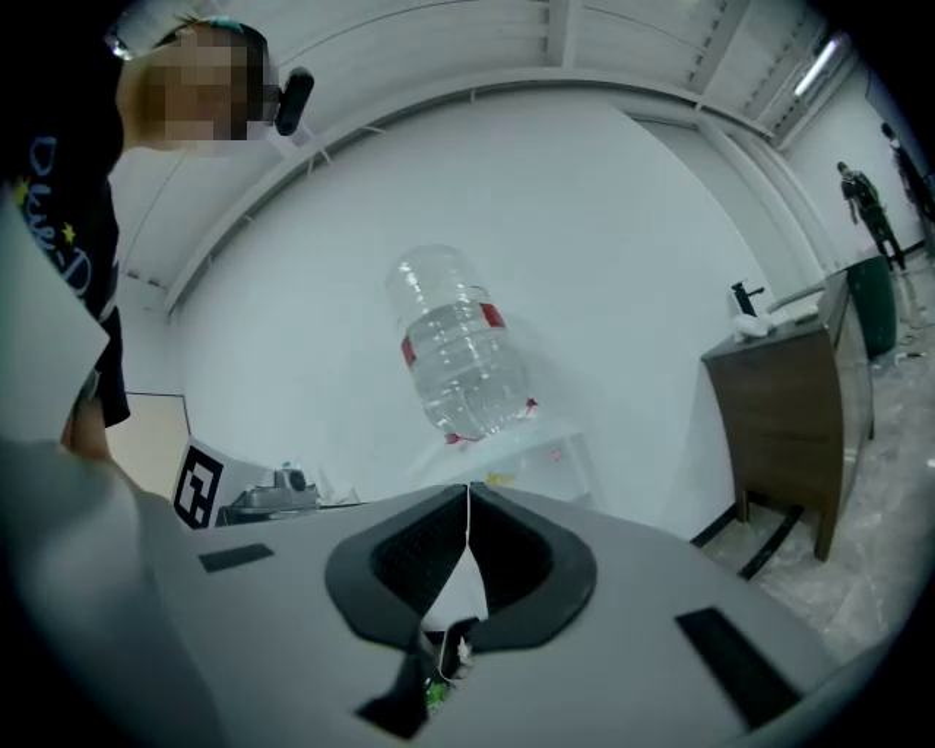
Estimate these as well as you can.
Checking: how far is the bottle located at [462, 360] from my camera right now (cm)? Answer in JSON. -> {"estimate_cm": 40.3}
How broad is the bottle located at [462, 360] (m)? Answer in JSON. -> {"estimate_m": 0.219}
